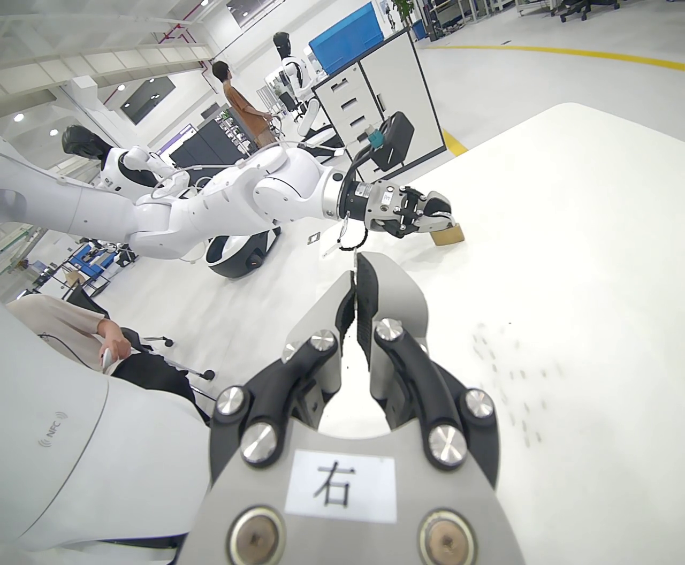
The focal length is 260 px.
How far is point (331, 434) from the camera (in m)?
0.297
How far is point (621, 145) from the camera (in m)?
0.336
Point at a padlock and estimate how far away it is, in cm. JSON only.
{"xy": [449, 233], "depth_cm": 37.9}
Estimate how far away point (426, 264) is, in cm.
39.3
